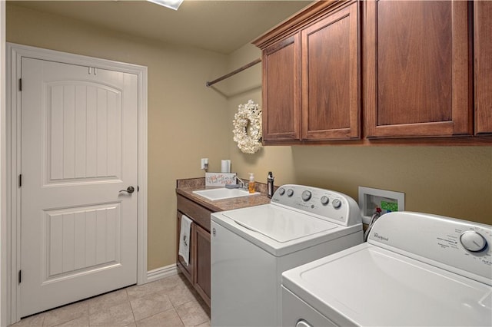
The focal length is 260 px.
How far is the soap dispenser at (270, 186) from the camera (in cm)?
215.0
